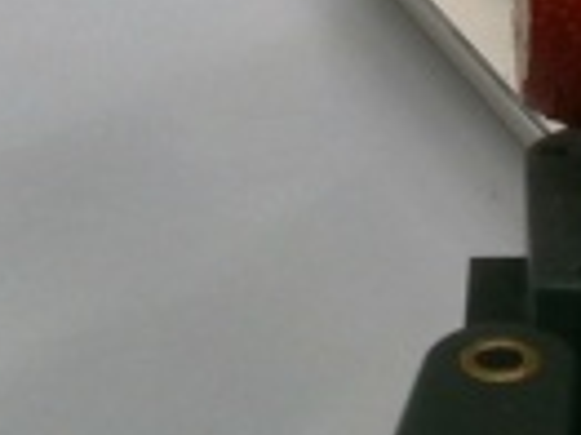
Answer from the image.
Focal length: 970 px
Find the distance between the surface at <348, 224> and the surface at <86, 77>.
59 mm

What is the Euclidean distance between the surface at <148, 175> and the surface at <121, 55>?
29 mm

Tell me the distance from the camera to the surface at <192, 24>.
201 mm

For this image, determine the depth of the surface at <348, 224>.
174 mm

